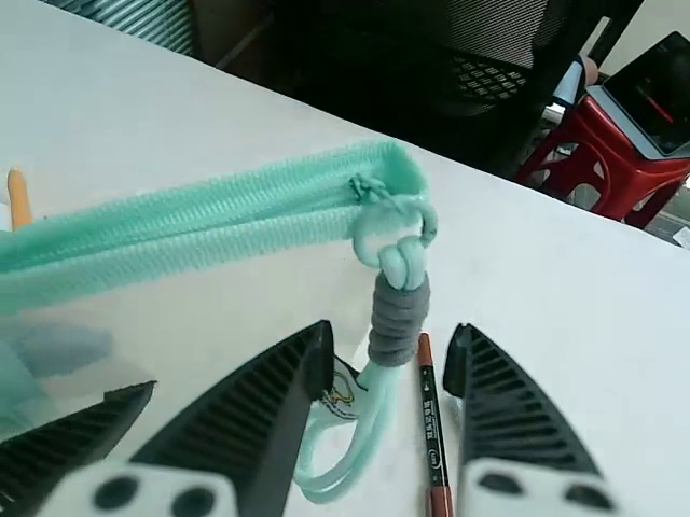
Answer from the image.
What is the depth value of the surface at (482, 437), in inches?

About 3.6 inches

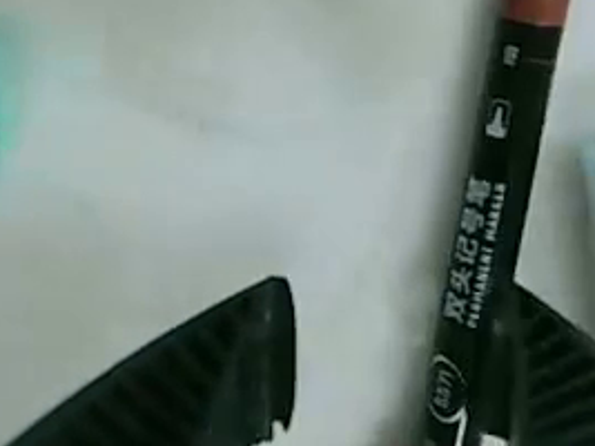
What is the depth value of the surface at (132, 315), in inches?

About 6.4 inches

